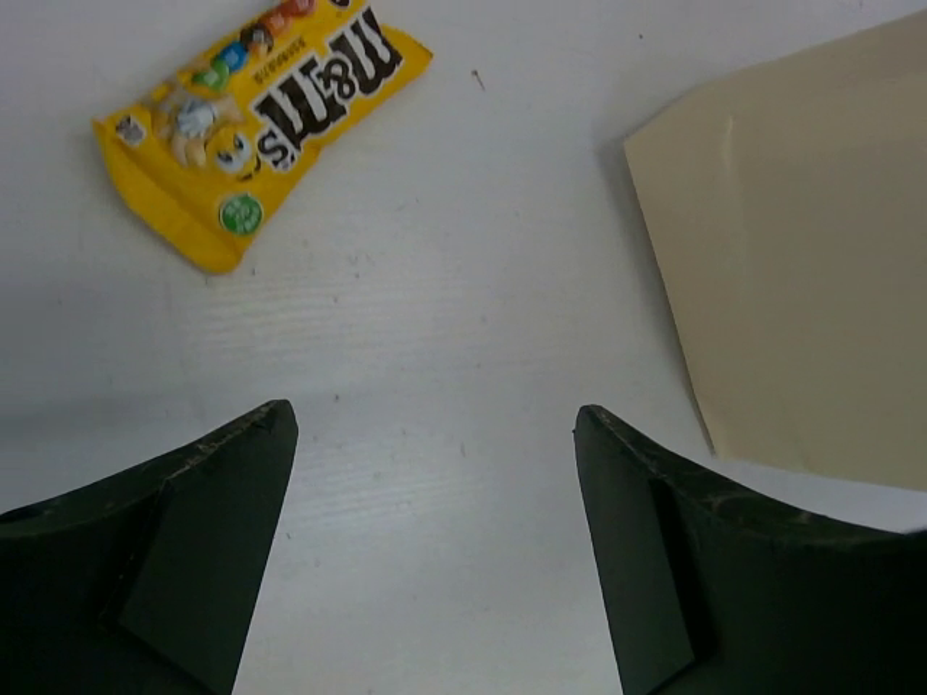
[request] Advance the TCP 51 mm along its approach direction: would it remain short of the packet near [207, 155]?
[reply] Yes
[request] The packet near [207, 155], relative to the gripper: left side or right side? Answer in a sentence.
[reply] Measured against the claw, the packet near [207, 155] lies left.
